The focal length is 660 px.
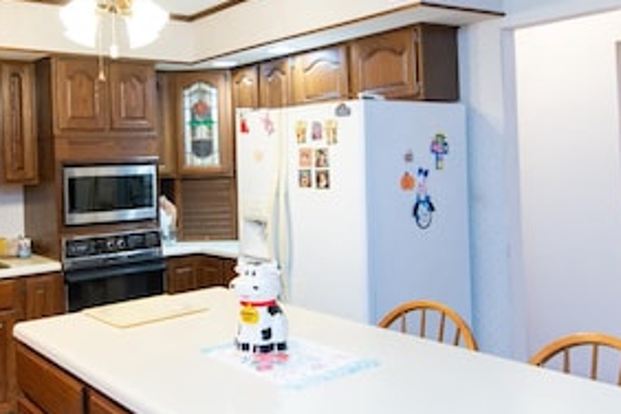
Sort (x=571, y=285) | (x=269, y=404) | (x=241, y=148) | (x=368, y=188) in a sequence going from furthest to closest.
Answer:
(x=571, y=285) > (x=241, y=148) > (x=368, y=188) > (x=269, y=404)

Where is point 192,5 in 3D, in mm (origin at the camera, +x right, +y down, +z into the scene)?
(-751, -1269, 4013)

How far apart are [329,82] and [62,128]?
1.57 m

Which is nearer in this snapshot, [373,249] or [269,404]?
[269,404]

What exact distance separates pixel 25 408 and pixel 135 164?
214 centimetres

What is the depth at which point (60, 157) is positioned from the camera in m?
3.69

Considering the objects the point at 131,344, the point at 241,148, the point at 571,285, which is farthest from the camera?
the point at 571,285

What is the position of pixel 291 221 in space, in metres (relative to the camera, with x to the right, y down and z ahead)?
(-0.11, 0.06, 3.31)

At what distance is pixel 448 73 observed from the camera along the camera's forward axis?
11.3 ft

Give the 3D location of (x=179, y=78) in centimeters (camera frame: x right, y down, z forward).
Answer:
(-94, -91, 454)

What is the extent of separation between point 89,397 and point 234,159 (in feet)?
9.37

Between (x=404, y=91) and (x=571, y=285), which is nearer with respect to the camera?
(x=404, y=91)

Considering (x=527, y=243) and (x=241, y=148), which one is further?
(x=527, y=243)

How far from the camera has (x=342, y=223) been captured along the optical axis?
10.2 feet

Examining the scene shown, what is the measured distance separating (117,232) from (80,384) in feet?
7.32

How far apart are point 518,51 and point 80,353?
3.55 metres

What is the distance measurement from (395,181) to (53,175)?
1.97 m

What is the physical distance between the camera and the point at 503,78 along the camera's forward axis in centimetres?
340

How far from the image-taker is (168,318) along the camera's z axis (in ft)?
7.36

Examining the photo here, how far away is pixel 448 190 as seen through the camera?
133 inches

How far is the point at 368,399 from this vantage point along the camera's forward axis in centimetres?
154

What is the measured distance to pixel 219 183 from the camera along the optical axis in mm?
4573

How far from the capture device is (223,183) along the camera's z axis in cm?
456
